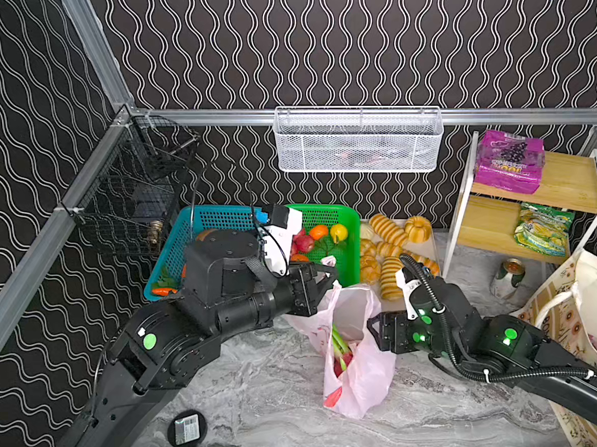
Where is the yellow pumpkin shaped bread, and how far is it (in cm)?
(418, 229), 118.1 cm
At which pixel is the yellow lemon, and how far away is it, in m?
(338, 232), 1.159 m
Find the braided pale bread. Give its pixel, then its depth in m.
(369, 249), 1.131 m
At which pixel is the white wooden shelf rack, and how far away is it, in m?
(574, 183), 0.871 m
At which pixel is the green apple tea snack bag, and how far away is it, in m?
(544, 229), 0.974 m
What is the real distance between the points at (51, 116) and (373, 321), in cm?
70.9
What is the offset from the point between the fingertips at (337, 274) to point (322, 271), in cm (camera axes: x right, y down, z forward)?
-2.1, -0.5, -3.2
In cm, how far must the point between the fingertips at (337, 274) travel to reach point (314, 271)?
9.3
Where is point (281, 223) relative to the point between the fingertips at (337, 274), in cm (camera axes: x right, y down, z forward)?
-7.2, -6.8, -7.2
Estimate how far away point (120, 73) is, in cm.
87.8
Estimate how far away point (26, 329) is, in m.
0.639
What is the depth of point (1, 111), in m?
0.599
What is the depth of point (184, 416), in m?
0.842
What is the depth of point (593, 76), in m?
0.896
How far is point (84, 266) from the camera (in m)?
0.800
